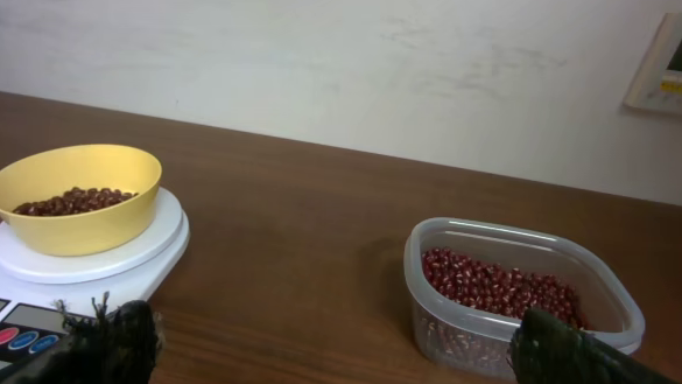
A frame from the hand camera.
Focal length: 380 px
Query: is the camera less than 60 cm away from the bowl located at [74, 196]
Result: Yes.
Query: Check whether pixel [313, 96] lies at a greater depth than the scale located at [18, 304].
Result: Yes.
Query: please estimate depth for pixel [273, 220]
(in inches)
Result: 17.0 in.
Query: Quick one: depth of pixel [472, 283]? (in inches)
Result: 12.3 in.
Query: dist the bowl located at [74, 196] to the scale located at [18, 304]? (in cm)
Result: 10.3 cm.
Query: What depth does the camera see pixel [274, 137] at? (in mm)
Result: 640 mm.
